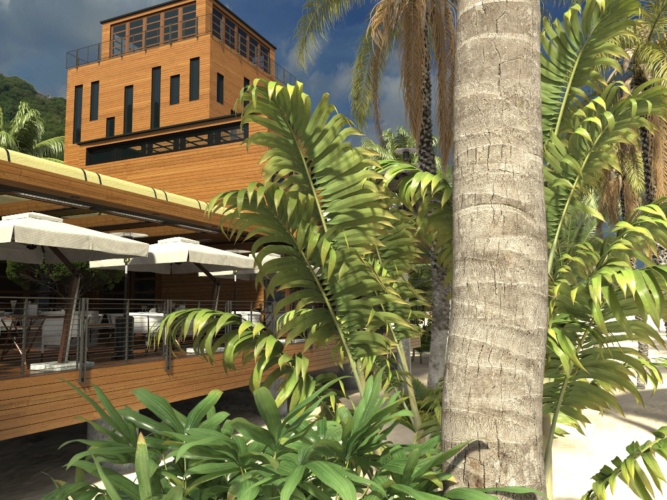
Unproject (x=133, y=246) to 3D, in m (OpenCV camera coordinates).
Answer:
(-3.10, 0.12, 8.96)

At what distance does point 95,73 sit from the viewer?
32951 millimetres

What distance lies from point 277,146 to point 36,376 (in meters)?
5.42

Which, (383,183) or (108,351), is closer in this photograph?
(383,183)

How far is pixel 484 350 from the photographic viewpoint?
90.8 inches

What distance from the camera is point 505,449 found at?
7.30 ft

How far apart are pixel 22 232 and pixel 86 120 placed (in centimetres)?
2838

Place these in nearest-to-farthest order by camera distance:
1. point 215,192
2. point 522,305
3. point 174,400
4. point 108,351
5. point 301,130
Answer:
1. point 522,305
2. point 301,130
3. point 174,400
4. point 108,351
5. point 215,192

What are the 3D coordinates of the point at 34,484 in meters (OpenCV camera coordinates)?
(-4.52, 3.70, 8.72)

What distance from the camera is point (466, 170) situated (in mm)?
2483

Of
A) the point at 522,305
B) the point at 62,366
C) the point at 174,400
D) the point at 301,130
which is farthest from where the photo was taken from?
the point at 174,400

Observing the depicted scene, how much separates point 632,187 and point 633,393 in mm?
15953

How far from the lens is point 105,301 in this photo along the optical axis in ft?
65.9

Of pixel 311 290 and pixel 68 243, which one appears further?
pixel 68 243

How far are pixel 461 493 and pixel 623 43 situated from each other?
12.3 meters

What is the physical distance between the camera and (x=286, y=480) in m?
1.94

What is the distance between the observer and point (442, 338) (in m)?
12.1

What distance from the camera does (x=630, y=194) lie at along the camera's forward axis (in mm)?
19347

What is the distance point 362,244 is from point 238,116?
1554cm

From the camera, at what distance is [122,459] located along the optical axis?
226 cm

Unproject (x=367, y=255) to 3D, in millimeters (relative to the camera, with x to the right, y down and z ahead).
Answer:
(342, 169, 5886)

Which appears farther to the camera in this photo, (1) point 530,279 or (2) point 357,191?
(2) point 357,191

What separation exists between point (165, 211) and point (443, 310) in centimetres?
650
